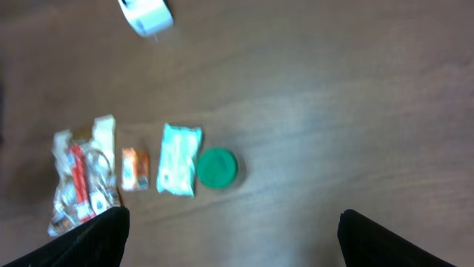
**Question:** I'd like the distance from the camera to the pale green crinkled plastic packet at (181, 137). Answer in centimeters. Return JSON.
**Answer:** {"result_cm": 46.0}

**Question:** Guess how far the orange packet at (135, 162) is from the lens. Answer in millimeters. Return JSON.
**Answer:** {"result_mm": 453}

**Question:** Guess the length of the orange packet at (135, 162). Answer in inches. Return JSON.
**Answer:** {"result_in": 3.0}

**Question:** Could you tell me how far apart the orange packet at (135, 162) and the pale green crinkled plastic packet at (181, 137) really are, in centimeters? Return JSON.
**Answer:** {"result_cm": 9.8}

